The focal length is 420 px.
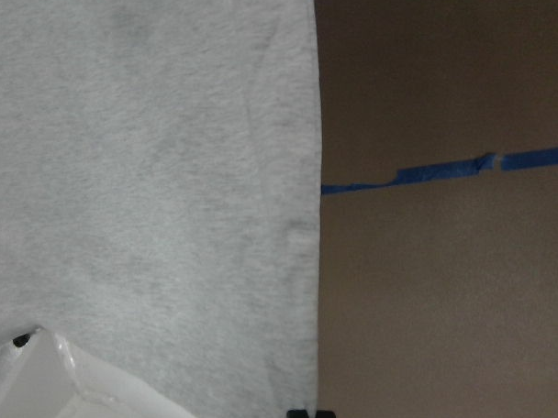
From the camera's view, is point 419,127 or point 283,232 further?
point 419,127

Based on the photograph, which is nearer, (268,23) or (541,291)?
(268,23)

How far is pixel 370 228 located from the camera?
27.8 cm

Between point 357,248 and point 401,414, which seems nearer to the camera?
point 357,248

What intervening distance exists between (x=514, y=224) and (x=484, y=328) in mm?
74

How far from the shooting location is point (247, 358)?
20.5 cm

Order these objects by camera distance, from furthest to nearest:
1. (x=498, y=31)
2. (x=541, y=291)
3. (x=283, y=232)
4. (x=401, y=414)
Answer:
(x=401, y=414), (x=541, y=291), (x=498, y=31), (x=283, y=232)

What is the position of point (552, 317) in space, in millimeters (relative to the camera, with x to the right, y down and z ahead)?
(175, 70, 273)

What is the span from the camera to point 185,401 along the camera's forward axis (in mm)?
232

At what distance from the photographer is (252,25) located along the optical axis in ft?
0.796

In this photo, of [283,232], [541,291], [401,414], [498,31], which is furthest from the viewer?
[401,414]

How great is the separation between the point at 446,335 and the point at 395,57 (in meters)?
0.186

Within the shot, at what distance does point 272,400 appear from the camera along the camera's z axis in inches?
7.31

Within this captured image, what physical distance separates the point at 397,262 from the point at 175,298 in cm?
14.4

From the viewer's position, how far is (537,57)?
9.26 inches

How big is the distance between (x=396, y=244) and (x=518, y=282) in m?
0.080

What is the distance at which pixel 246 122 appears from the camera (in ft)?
0.805

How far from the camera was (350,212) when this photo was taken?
0.278 m

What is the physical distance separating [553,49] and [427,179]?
0.096 m

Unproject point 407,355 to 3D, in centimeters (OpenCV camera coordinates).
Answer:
(9.0, 10.3, 30.0)

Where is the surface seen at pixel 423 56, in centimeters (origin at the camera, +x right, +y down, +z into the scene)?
(8.3, -8.8, 24.4)

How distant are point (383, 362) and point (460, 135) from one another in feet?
0.543

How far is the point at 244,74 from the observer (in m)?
0.246
